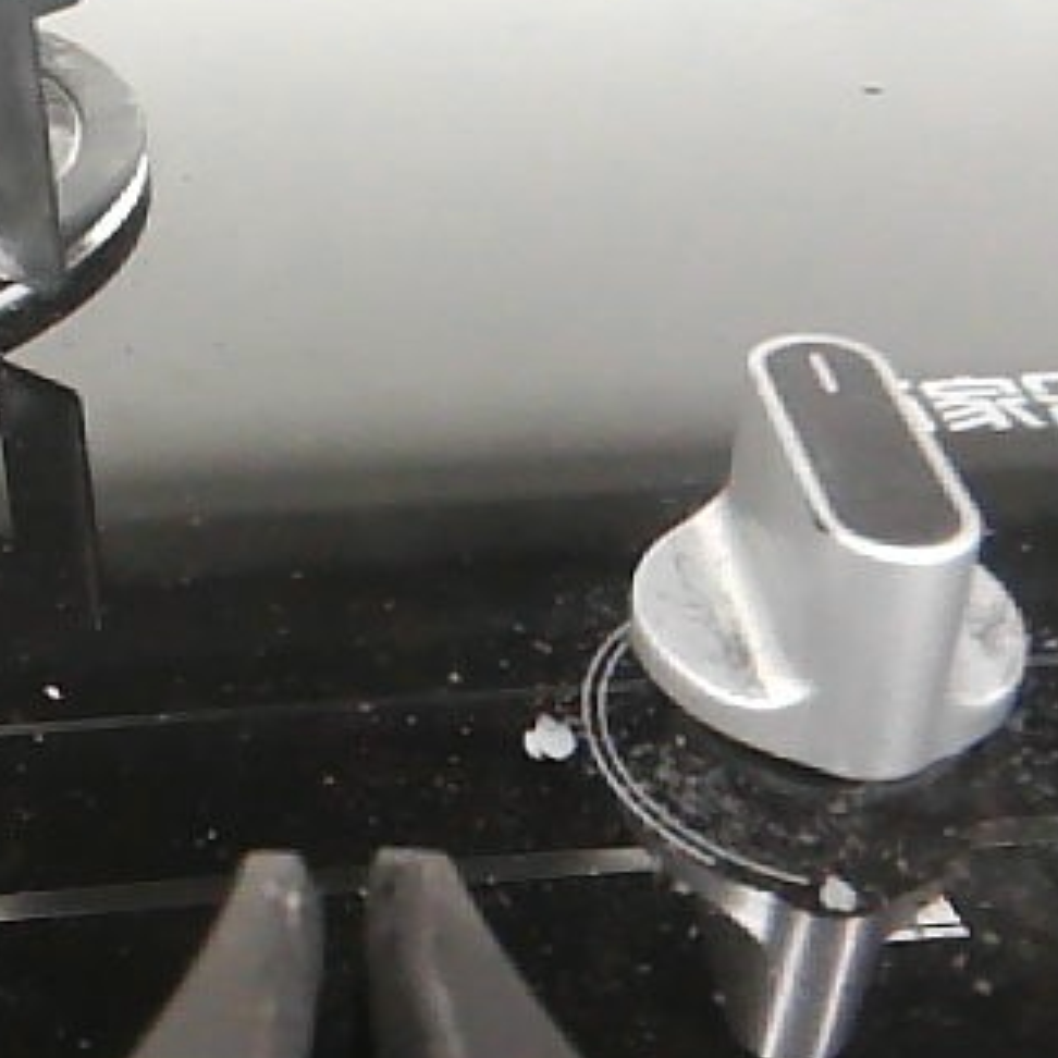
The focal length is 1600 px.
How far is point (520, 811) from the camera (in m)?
0.18
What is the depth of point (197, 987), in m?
0.09
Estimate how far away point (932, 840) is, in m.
0.17
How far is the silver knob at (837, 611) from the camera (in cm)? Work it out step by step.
Actual span: about 3.7 cm
Edge pixels: (766, 748), (930, 436)
Apparent span = sqrt((930 - 766)^2 + (748 - 436)^2) = 352 px
Depth = focal length * actual span / apparent span = 1600 * 3.7 / 352 = 16.8 cm
